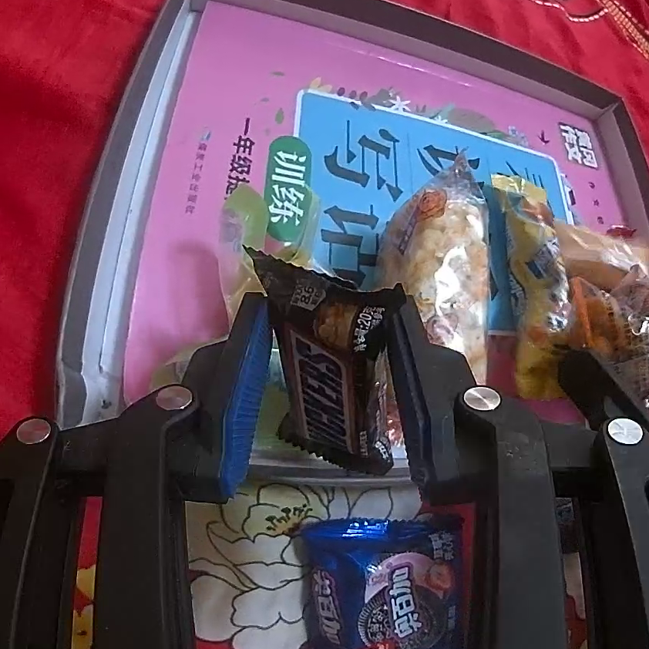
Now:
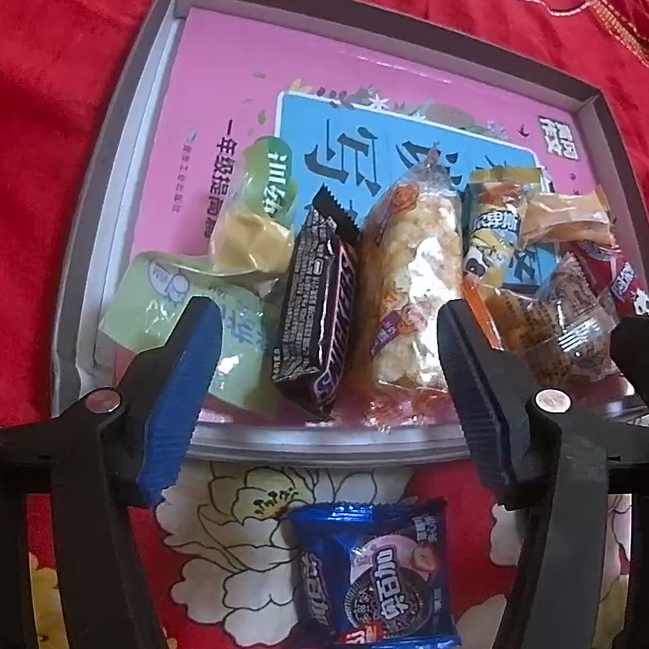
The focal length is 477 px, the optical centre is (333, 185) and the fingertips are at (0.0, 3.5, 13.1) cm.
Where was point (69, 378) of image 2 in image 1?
[75, 389]
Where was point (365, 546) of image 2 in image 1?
[380, 564]
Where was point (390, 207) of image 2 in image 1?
[416, 214]
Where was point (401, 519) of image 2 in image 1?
[417, 537]
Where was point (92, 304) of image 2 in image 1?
[99, 311]
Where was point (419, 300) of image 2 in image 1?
[445, 312]
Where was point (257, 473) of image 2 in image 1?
[270, 489]
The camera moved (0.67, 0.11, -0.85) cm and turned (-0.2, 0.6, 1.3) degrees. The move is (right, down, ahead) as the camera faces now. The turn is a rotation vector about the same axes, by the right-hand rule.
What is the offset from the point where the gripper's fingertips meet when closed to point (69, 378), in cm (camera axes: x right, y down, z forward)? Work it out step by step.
Match in image 1: (75, 389)
Lens distortion: too large to triangulate
Depth ≈ 12.7 cm
Right of the camera ≈ -8.5 cm
Down from the camera ≈ 6.2 cm
From the fingertips = (right, down, depth) - fingertips = (-8.5, 6.2, 12.7) - (0.0, 3.5, 13.1) = (-8.5, 2.7, -0.4) cm
Between the fingers? no
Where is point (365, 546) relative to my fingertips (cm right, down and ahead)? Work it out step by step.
Match in image 1: (380, 564)
Lens distortion: too large to triangulate
Depth ≈ 13.6 cm
Right of the camera ≈ 1.2 cm
Down from the camera ≈ 13.1 cm
From the fingertips = (right, down, depth) - fingertips = (1.2, 13.1, 13.6) - (0.0, 3.5, 13.1) = (1.2, 9.6, 0.5) cm
Between the fingers? no
